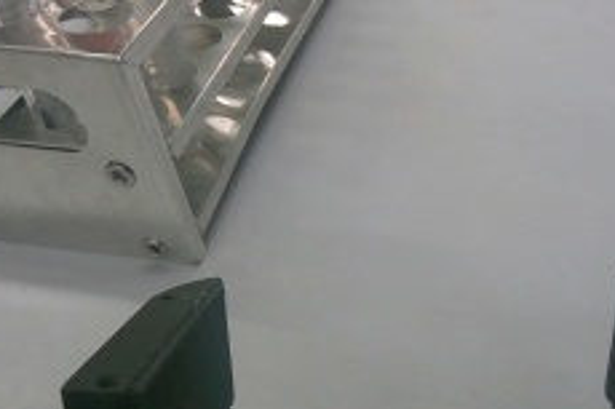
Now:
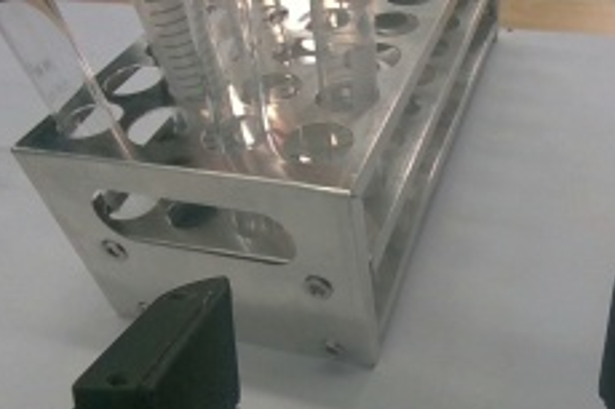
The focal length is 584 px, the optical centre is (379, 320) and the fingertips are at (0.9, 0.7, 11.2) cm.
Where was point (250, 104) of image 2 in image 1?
out of view
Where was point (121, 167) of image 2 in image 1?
out of view
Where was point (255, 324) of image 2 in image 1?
[74, 227]
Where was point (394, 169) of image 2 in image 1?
[206, 64]
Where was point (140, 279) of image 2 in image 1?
out of view
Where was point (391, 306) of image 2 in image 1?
[216, 204]
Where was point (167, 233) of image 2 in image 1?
out of view
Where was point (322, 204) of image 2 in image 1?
[95, 73]
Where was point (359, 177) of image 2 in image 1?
[133, 44]
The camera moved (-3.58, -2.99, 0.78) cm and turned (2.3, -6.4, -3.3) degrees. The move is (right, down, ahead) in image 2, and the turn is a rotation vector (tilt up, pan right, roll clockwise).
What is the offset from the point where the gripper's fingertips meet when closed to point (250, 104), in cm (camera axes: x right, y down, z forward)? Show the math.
Match in image 1: out of view, so can't triangulate
Depth by eye ≈ 16.6 cm
Right of the camera = (x - centre x) × depth / focal length = (250 - 379) × 16.6 / 584 = -3.7 cm
Down from the camera = (y - centre y) × depth / focal length = (104 - 320) × 16.6 / 584 = -6.1 cm
From the fingertips = (right, down, depth) - fingertips = (-3.7, -6.1, 16.6) - (0.9, 0.7, 11.2) = (-4.6, -6.8, 5.4) cm
Between the fingers? no
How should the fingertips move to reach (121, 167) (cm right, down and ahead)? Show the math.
Match in image 1: out of view, so can't triangulate
Depth by eye ≈ 15.5 cm
Right of the camera = (x - centre x) × depth / focal length = (121 - 379) × 15.5 / 584 = -6.8 cm
Down from the camera = (y - centre y) × depth / focal length = (167 - 320) × 15.5 / 584 = -4.1 cm
From the fingertips = (right, down, depth) - fingertips = (-6.8, -4.1, 15.5) - (0.9, 0.7, 11.2) = (-7.7, -4.8, 4.3) cm
Between the fingers? no
